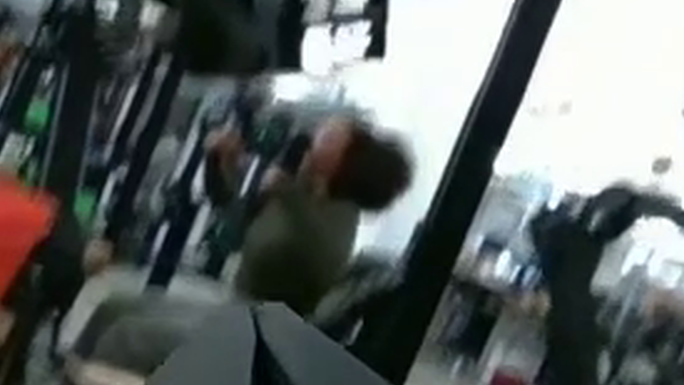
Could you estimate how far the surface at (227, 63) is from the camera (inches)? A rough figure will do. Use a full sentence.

The z-distance from the camera to the surface at (227, 63) is 19 inches.

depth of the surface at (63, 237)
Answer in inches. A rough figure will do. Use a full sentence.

The estimated depth of the surface at (63, 237) from the camera is 27 inches.

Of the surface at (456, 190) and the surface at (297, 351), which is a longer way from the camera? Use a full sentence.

Between the surface at (456, 190) and the surface at (297, 351), the object deeper in the scene is the surface at (456, 190).

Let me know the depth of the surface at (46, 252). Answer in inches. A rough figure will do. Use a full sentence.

The camera sees the surface at (46, 252) at a depth of 27 inches.

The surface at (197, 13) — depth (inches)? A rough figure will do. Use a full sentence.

The camera's distance to the surface at (197, 13) comes out to 18 inches.

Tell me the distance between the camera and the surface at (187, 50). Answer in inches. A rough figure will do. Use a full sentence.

By my estimate, the surface at (187, 50) is 19 inches from the camera.

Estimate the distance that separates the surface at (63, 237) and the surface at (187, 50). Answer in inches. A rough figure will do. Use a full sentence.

The vector from the surface at (63, 237) to the surface at (187, 50) has a length of 12 inches.

